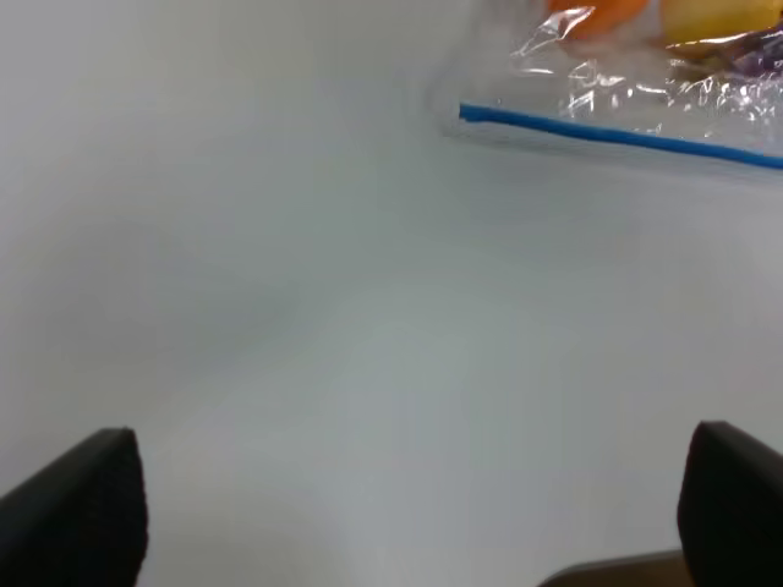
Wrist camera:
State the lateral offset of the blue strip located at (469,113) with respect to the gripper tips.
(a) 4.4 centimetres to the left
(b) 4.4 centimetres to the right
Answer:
b
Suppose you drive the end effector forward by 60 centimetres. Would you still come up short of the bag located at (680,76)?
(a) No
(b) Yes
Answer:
a
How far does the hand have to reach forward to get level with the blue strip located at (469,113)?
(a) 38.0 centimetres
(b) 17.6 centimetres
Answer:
a
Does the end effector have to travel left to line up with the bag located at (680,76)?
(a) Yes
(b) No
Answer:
b
